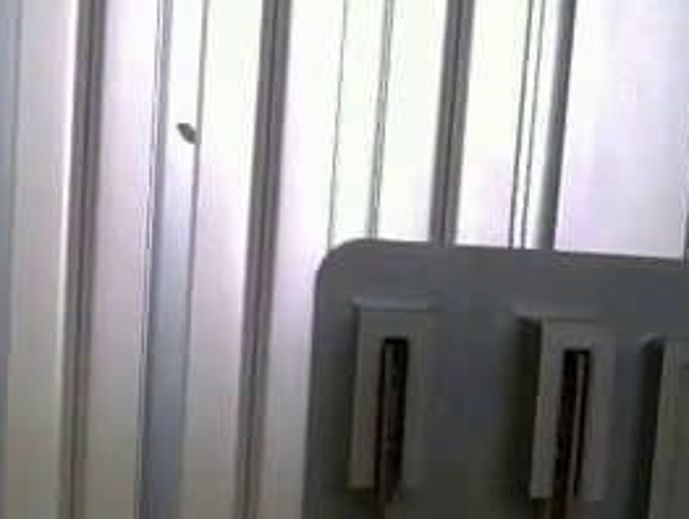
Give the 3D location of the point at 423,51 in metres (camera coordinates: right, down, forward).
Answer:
(0.017, -0.044, 0.232)

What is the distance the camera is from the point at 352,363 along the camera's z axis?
0.723ft

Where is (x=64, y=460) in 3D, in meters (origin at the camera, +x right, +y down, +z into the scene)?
(-0.063, 0.045, 0.230)

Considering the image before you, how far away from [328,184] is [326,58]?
2.7cm

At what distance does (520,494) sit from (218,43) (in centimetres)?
11.7

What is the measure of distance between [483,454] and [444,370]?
0.066 ft

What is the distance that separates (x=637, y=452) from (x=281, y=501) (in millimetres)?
79

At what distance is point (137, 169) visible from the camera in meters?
0.231

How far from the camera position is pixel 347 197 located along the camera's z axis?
231mm

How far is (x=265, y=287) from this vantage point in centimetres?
23.1

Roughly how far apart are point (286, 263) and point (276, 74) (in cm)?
4.1

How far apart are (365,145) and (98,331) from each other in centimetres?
7.2

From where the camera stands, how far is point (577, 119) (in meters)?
0.232

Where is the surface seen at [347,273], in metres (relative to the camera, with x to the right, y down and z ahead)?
(0.001, 0.003, 0.223)

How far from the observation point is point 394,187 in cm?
23.2

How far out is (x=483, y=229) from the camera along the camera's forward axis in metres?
0.231

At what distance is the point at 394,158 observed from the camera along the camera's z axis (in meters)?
0.232

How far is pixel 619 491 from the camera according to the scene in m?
0.221
